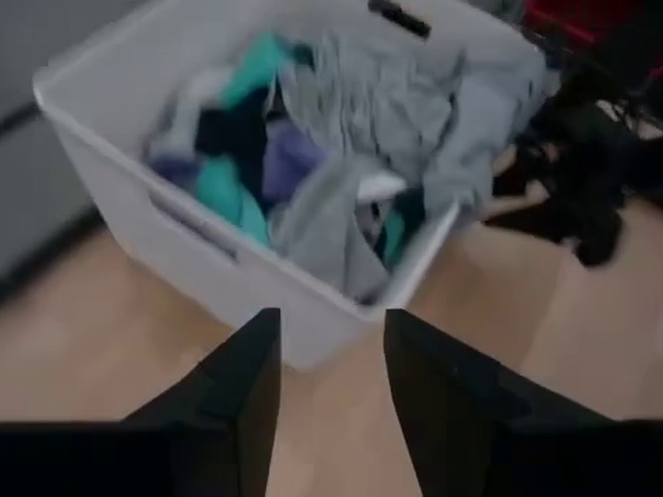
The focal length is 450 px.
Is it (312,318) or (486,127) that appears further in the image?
(486,127)

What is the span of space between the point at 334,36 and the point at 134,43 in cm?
19.8

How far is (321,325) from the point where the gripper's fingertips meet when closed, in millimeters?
199

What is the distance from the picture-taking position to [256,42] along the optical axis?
51.4 centimetres

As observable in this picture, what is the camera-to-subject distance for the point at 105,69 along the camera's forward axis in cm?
34.3

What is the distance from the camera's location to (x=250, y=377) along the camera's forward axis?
0.069 m

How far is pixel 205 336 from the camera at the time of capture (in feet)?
1.506

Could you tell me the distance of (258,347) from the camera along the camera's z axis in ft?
0.267

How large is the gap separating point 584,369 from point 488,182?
307 millimetres

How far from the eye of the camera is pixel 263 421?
78 millimetres

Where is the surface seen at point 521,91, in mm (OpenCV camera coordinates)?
(177, -147, 434)

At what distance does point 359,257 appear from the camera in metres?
0.348

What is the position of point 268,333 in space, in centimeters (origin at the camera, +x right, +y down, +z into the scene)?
(-1.3, 1.7, 8.9)

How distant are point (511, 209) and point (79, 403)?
469mm

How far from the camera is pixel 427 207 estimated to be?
0.376m

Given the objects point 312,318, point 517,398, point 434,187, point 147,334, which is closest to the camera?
point 517,398

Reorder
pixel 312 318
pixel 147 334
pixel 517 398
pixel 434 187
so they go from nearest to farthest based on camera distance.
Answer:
pixel 517 398
pixel 312 318
pixel 434 187
pixel 147 334

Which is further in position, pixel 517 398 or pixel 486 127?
pixel 486 127

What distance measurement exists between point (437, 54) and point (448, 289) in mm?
269

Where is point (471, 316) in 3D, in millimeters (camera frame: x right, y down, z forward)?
(165, 81, 544)

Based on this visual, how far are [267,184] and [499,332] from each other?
338mm

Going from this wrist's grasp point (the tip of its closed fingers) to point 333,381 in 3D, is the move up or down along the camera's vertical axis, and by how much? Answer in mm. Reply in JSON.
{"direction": "down", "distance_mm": 119}

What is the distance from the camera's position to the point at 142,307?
45.9 centimetres

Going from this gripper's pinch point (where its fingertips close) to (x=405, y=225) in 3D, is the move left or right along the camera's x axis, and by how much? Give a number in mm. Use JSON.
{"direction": "right", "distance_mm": 61}

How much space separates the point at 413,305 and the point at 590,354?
0.221 metres

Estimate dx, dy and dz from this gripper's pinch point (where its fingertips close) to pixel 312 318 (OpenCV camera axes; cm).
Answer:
(-1.4, 2.7, 19.5)

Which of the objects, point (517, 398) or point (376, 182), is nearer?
point (517, 398)
